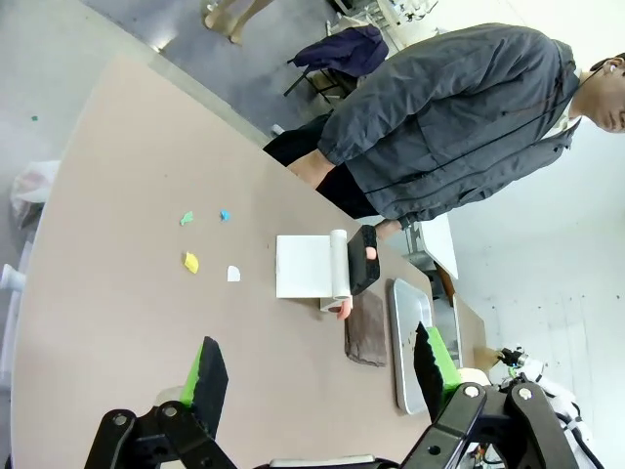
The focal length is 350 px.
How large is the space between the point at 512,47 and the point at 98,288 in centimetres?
77.3

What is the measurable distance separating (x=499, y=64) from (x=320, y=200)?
46.2 cm

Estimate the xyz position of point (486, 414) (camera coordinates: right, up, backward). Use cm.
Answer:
(4.8, -4.7, -8.7)

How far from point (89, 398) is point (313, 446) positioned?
1.203ft

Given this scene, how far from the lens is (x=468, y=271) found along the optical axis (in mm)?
4058

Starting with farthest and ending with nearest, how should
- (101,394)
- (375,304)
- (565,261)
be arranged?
(565,261), (375,304), (101,394)

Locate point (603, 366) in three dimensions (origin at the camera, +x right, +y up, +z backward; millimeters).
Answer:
(2973, -1195, -2711)

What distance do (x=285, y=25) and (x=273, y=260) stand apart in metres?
3.288

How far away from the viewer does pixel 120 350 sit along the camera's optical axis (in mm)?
302

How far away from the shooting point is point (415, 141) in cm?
74.3

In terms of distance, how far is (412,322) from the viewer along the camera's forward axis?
1.015 m

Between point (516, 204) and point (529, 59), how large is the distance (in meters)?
2.969

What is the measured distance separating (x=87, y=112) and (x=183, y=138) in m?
0.142

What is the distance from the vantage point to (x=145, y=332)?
1.088 feet

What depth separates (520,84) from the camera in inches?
22.90

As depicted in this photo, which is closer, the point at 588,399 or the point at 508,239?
the point at 588,399

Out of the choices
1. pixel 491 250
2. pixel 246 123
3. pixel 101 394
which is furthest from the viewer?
pixel 491 250

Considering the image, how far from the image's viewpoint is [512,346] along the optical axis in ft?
11.357

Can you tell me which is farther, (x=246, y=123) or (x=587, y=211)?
(x=587, y=211)

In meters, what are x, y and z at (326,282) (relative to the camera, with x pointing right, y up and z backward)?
(0.011, -0.046, -0.533)

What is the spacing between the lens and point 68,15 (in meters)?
1.049

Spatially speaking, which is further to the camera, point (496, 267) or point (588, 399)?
point (496, 267)

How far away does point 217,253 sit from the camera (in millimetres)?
445
